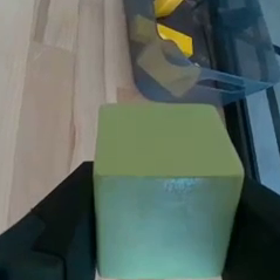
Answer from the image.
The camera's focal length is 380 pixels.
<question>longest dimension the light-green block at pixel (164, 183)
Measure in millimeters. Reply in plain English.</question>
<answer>The longest measurement of the light-green block at pixel (164, 183) is around 45 mm.</answer>
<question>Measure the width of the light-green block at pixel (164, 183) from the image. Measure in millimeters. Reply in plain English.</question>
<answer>Measured across, the light-green block at pixel (164, 183) comes to 31 mm.</answer>
